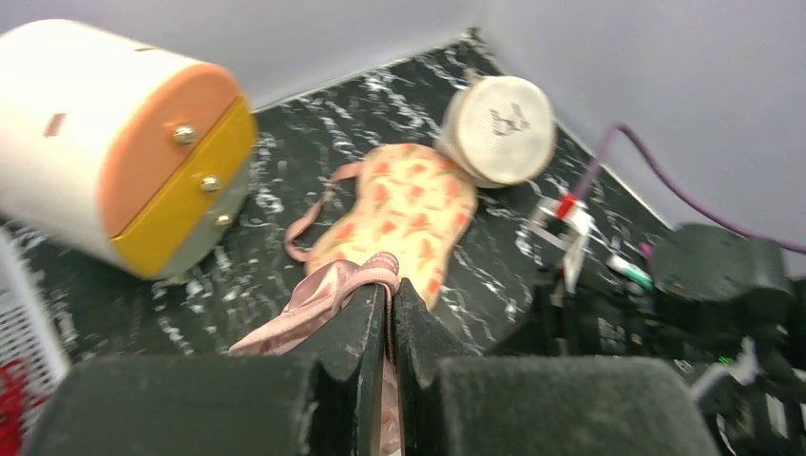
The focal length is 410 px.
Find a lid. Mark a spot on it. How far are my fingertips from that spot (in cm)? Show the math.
Where the fingertips would meet: pixel (390, 283), depth: about 14.9 cm
Lid: pixel (505, 128), depth: about 58.1 cm
Ahead = object depth - fingertip depth = 58.1 - 14.9 = 43.2 cm
Right of the fingertips: about 15.7 cm
Down from the fingertips: about -16.5 cm
Distance = sqrt(ahead^2 + right^2 + down^2) = sqrt(43.2^2 + 15.7^2 + (-16.5)^2) = 48.8 cm
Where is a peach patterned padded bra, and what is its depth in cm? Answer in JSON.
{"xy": [407, 220], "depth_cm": 56.0}
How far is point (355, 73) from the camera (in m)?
0.775
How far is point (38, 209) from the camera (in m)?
0.371
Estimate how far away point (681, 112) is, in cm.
62.7
